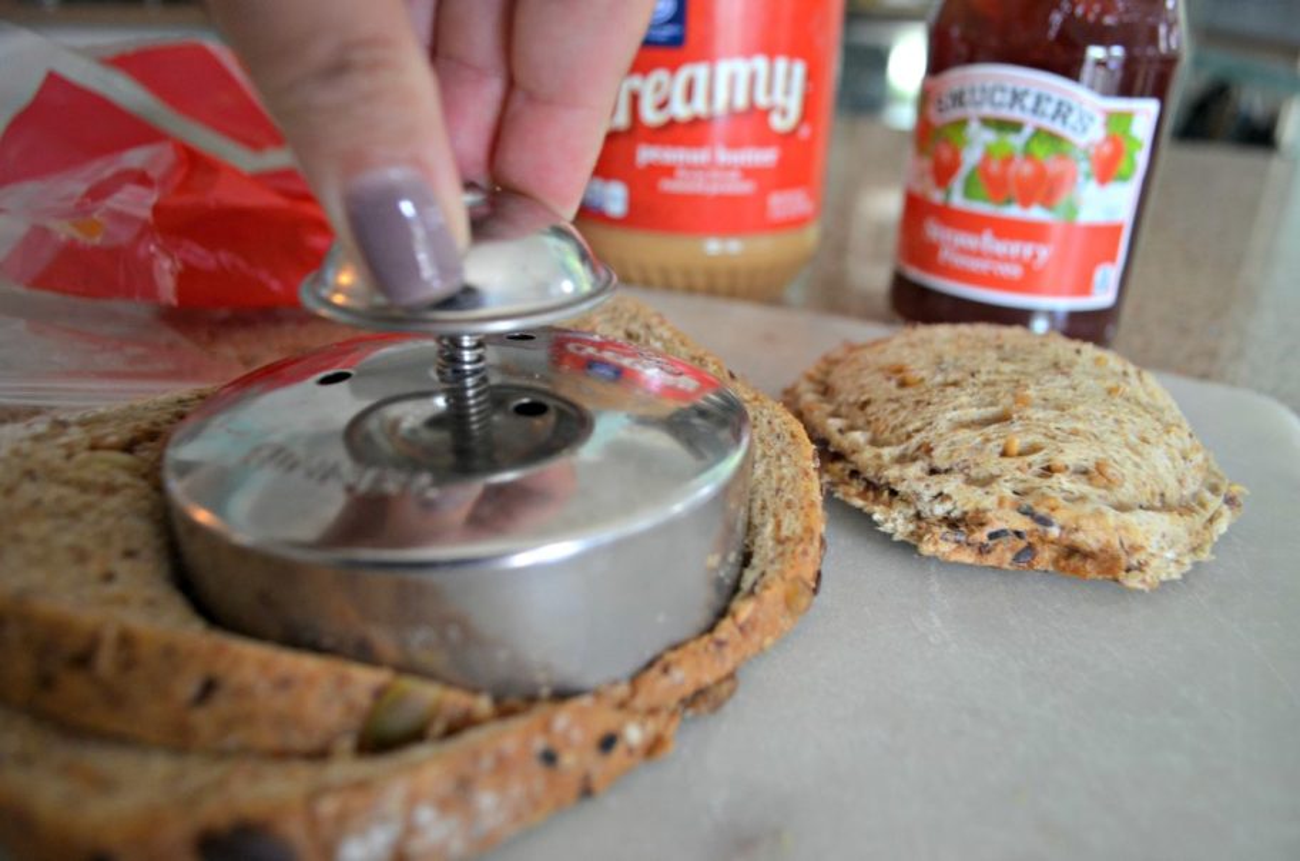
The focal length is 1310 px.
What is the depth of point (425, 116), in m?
0.174
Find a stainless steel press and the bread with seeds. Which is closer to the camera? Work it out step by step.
Stainless steel press: at (468, 481), depth ≈ 18.8 cm
Bread with seeds: at (1017, 454), depth ≈ 24.5 cm
Comparison: 18.8 < 24.5
Closer: stainless steel press
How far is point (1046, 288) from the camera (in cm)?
32.3
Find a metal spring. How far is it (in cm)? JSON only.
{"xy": [465, 388], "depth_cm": 20.4}
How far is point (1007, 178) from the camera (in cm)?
31.8
